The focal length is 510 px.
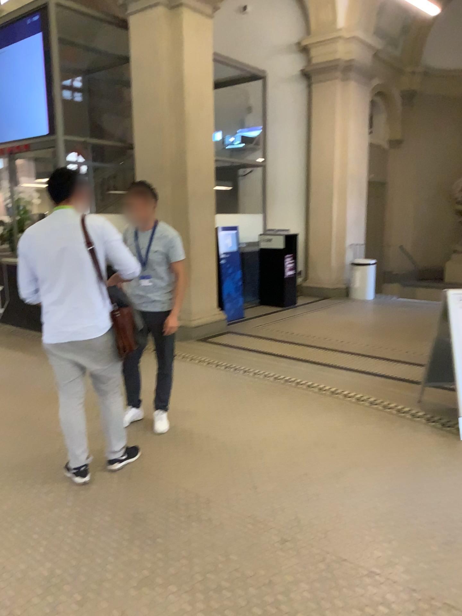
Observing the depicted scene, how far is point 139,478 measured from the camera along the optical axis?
3023 millimetres

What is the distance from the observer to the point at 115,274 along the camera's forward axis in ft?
9.47

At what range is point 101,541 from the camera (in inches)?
96.6

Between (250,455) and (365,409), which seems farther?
(365,409)

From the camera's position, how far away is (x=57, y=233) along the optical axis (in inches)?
108

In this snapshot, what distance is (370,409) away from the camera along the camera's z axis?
13.4 feet

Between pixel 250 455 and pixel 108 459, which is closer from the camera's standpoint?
pixel 108 459

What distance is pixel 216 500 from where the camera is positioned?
110 inches

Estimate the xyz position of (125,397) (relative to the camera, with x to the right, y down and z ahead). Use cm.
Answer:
(-84, 72, 403)

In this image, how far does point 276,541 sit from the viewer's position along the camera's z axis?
96.0 inches

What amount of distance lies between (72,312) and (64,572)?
126 cm

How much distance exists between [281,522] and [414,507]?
2.37 ft

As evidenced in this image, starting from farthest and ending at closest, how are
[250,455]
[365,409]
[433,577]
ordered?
[365,409] → [250,455] → [433,577]

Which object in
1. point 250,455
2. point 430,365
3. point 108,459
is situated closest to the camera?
point 108,459

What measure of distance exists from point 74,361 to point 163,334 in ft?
2.79

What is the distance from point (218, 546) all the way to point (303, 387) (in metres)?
2.29

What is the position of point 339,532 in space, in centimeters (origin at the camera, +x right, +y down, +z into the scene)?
(53, 111, 251)

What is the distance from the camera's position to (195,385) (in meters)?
4.71

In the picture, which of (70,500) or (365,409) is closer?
(70,500)

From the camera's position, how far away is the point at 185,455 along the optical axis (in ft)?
10.9

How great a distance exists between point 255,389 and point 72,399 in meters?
1.97

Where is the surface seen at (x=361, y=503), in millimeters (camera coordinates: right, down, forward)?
(696, 1062, 2756)

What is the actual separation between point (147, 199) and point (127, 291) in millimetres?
632
